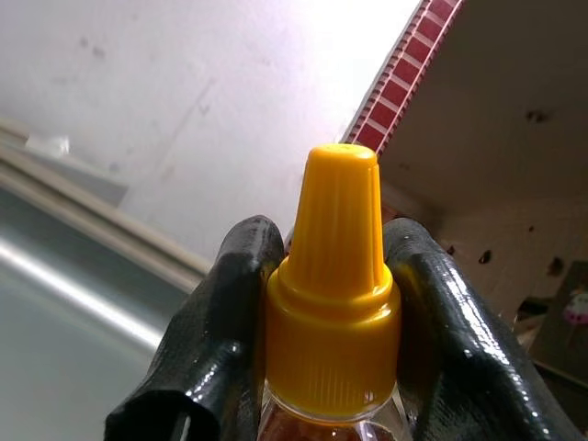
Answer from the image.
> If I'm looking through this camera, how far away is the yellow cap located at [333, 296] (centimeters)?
The yellow cap located at [333, 296] is at a depth of 6.6 centimeters.
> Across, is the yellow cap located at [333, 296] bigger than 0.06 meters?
No
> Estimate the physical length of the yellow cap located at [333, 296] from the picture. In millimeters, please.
The true length of the yellow cap located at [333, 296], not its pixel size, is 53 millimeters.
